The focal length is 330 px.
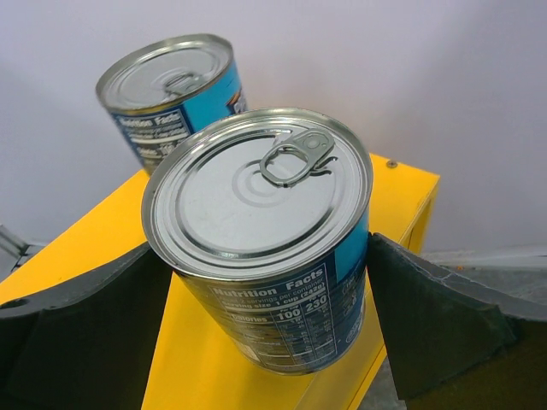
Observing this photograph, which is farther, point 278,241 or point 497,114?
point 497,114

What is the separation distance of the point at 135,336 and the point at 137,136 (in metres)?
0.120

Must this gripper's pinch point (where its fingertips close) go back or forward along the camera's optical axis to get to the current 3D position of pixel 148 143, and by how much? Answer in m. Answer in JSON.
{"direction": "forward", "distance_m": 0.041}

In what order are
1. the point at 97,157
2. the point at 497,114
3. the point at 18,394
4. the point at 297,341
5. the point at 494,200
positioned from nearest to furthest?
the point at 18,394 → the point at 297,341 → the point at 497,114 → the point at 494,200 → the point at 97,157

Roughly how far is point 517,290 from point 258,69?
51.2 cm

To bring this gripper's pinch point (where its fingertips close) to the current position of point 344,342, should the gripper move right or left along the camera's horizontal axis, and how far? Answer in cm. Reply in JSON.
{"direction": "right", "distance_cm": 3.4}

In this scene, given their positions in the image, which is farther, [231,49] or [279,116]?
[231,49]

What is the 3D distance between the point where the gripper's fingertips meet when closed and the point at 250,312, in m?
0.042

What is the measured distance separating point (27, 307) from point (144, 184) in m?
0.244

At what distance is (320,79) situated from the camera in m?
0.349

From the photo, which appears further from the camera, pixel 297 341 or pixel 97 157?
pixel 97 157

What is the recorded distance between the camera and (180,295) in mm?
223

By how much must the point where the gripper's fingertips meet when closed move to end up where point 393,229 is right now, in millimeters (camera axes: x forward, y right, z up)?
(79, 84, 1)

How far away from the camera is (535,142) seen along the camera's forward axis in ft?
1.262

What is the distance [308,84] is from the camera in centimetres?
35.4

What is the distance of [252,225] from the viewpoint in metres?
0.110

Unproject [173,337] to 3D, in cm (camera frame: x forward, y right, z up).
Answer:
(20.5, -6.1, -8.1)

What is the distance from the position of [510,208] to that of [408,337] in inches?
19.10

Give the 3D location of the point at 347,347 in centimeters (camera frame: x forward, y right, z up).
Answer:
(15.6, 3.5, -6.7)

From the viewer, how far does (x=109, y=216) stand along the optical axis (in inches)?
11.21

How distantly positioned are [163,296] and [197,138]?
0.066 metres

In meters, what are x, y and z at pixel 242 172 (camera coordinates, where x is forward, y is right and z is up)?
(0.126, -0.012, 0.012)

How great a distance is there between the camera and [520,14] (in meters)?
0.282

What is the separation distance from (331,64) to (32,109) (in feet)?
1.337

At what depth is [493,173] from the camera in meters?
0.431

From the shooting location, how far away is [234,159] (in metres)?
0.131

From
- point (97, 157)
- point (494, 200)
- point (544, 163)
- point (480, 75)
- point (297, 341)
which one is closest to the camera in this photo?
point (297, 341)
